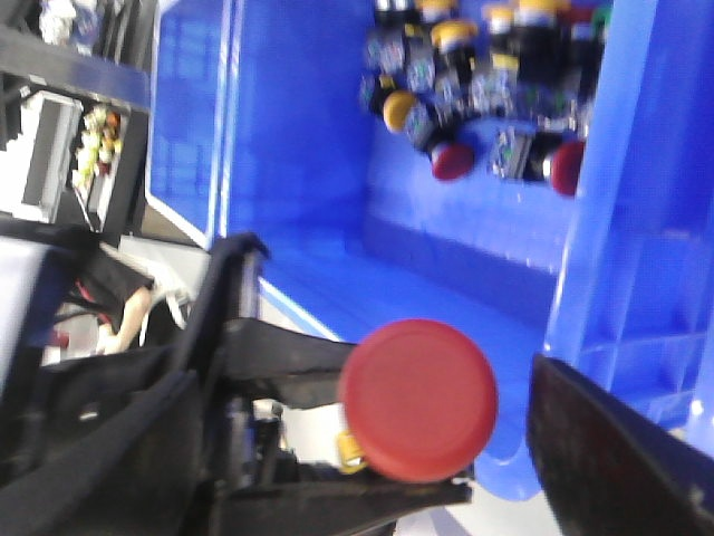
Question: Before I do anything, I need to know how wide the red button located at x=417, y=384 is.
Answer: 33 mm.

